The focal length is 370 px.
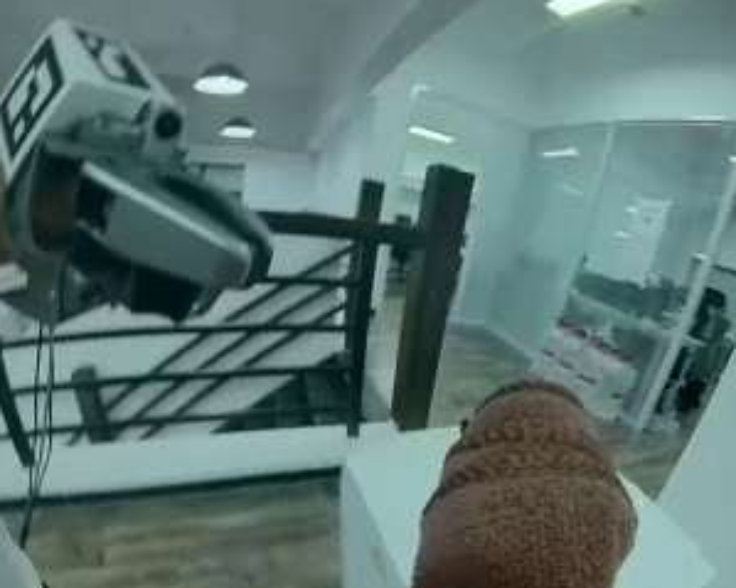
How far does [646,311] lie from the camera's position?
228.0 cm

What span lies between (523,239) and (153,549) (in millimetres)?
3938

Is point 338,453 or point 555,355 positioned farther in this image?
point 555,355

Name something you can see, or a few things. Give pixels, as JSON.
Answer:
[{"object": "cloth", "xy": [523, 537]}]

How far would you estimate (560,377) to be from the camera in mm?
2734

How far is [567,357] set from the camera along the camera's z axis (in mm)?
2707

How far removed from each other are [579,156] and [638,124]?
68.5 centimetres

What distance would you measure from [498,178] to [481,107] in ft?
2.488

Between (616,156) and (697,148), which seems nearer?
(697,148)

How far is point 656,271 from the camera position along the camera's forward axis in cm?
226.4

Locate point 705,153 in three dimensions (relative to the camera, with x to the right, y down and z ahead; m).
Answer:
(2.155, -1.197, 2.004)

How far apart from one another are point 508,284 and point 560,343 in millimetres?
1291

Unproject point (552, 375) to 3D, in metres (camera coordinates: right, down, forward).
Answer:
(1.523, 0.617, 2.818)

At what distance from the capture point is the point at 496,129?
3.923 metres

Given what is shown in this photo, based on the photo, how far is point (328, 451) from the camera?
1562 millimetres

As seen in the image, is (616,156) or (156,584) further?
(616,156)

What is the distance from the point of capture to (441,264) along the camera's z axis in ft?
4.904

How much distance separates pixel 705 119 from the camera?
1967 millimetres
